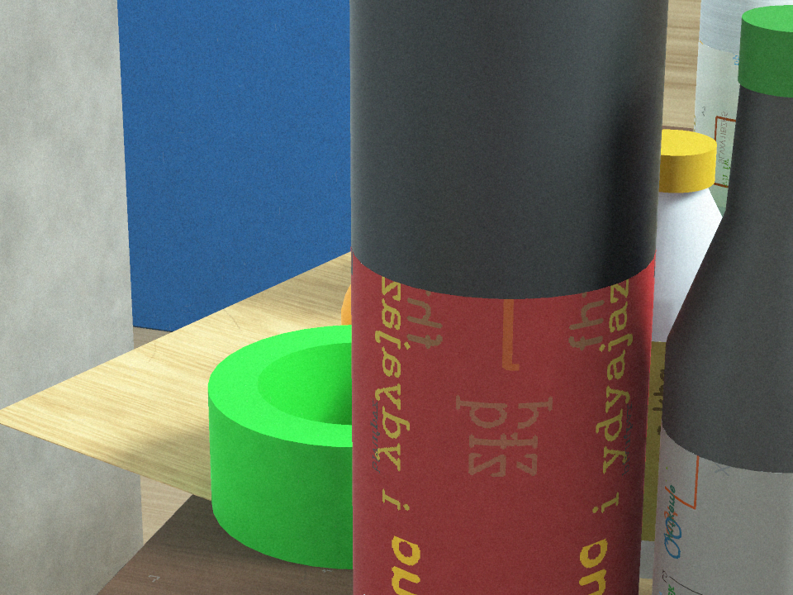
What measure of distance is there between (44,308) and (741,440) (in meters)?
0.819

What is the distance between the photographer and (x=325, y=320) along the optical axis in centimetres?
95.3

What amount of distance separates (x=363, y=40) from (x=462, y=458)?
0.390 feet

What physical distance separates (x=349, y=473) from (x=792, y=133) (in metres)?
0.246

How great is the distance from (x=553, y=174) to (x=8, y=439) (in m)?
0.797

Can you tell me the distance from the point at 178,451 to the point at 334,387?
69 mm

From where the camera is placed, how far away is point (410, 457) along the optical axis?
58.5 centimetres

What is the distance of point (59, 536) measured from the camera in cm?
136.5

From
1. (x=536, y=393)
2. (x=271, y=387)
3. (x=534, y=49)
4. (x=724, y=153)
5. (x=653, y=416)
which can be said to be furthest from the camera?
(x=724, y=153)

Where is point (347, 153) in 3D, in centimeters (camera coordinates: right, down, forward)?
(-6.7, -19.7, 281.7)

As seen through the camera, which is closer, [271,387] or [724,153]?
[271,387]

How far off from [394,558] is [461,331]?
0.258 ft

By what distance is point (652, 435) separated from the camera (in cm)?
70.9

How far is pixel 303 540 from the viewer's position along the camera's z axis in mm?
734

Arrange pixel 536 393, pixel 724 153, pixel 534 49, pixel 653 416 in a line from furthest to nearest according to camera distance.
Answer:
pixel 724 153
pixel 653 416
pixel 536 393
pixel 534 49

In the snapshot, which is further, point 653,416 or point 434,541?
point 653,416

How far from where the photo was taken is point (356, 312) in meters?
0.594

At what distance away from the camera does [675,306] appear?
27.19 inches

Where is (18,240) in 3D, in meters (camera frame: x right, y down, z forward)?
(-0.231, -0.035, 1.263)

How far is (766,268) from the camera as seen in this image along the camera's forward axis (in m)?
0.542

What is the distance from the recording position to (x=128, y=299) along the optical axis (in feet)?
4.666

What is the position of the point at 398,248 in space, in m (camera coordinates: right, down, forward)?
(0.001, -0.013, 0.565)

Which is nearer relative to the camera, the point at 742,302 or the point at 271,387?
the point at 742,302
